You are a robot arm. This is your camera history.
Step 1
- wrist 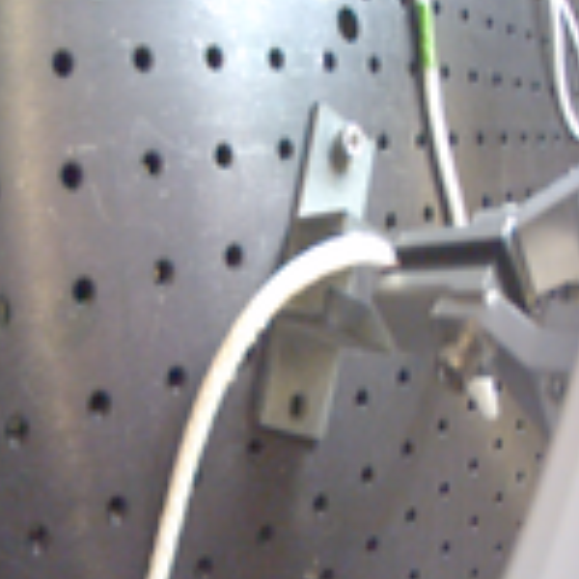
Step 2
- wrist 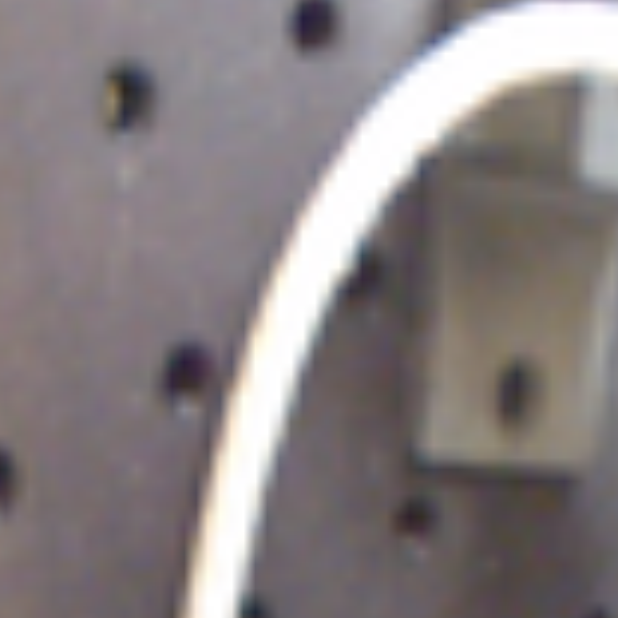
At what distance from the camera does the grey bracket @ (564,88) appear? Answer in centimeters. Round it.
13 cm
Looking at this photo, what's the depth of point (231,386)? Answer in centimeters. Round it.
14 cm
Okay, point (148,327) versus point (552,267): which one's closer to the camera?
point (148,327)
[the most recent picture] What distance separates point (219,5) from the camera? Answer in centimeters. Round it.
14 cm
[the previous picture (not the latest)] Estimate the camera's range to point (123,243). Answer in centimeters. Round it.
14 cm
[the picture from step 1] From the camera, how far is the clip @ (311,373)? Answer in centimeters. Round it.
17 cm
